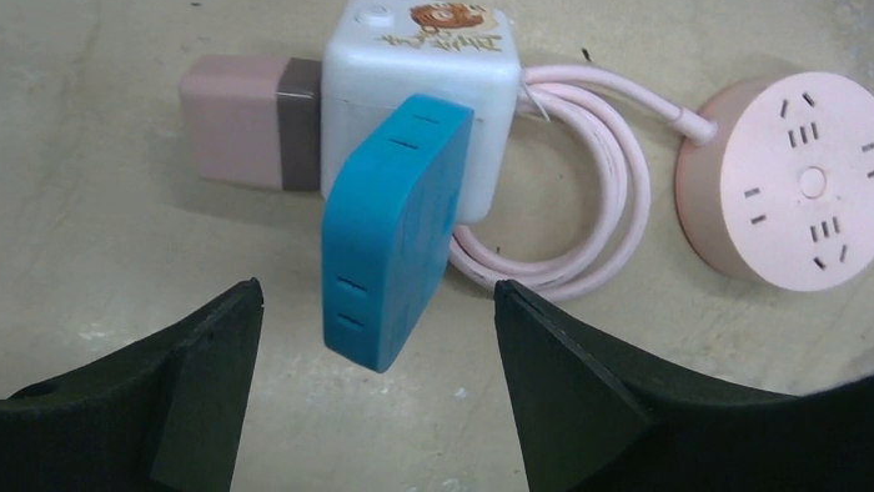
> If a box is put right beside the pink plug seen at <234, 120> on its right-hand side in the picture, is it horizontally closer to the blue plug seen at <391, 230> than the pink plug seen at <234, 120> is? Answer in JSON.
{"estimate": "yes"}
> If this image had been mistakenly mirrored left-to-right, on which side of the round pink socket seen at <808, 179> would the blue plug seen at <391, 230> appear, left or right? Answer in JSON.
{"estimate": "right"}
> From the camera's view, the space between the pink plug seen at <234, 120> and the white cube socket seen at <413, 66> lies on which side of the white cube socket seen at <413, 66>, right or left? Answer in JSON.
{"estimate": "left"}
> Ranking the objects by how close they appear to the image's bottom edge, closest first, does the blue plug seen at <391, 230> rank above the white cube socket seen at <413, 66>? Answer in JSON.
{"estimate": "yes"}
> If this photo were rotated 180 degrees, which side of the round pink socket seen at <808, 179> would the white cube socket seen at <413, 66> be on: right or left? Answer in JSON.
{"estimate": "right"}
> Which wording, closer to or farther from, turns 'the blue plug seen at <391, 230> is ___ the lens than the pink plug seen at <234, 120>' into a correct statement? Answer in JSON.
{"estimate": "closer to"}
